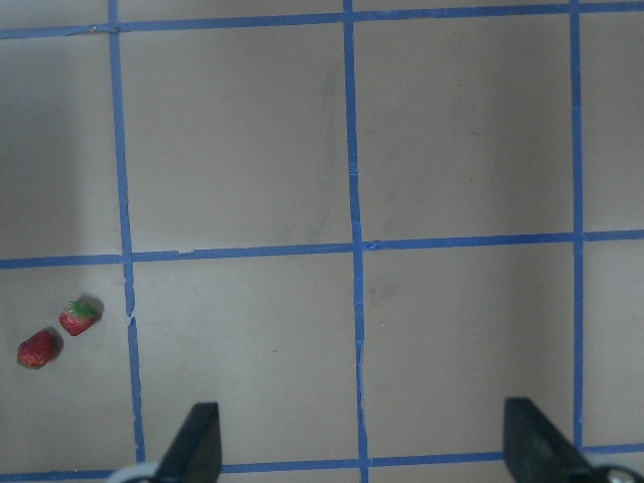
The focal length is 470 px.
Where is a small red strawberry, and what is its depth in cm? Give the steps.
Pixel: (78, 316)
Edge pixels: (66, 305), (88, 327)
Span in pixels = √((88 − 66)² + (327 − 305)²) = 31 px
True span ≈ 3.1 cm
Distance from the camera = focal length × true span ÷ span in pixels = 470 × 3.1 ÷ 31 = 47.0 cm
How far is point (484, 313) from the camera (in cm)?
50.2
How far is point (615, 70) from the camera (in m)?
0.484
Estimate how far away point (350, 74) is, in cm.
48.3
